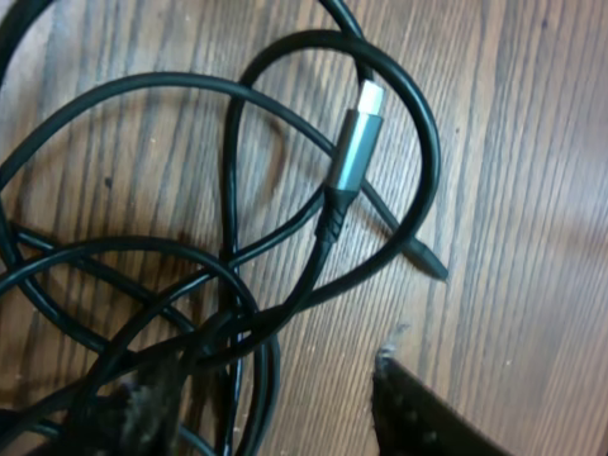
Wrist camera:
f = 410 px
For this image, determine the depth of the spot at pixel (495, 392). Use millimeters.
I'd say 235 mm.
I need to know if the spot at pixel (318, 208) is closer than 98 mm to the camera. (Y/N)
N
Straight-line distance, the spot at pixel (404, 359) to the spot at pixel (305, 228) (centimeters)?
About 8.7 cm, straight-line.
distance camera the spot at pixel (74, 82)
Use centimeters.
It's roughly 12.2 cm from the lens.
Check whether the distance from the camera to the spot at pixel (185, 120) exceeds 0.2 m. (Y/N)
N
